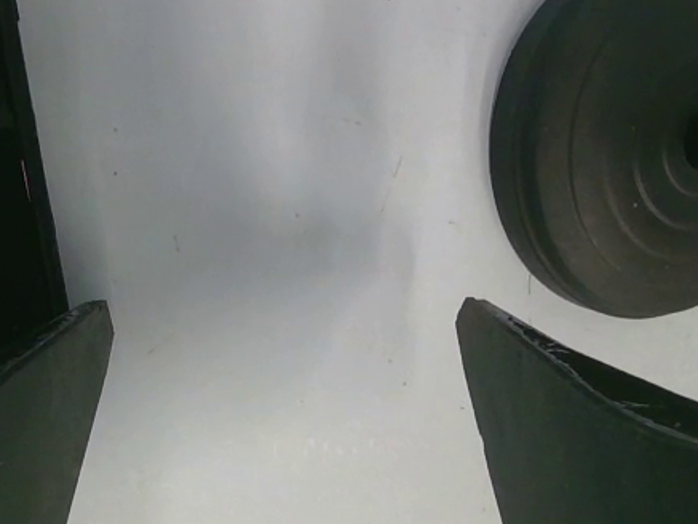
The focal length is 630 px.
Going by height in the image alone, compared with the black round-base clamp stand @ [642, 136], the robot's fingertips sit lower.
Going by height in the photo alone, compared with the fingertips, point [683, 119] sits higher.
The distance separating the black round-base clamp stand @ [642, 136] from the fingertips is 11.1 cm.
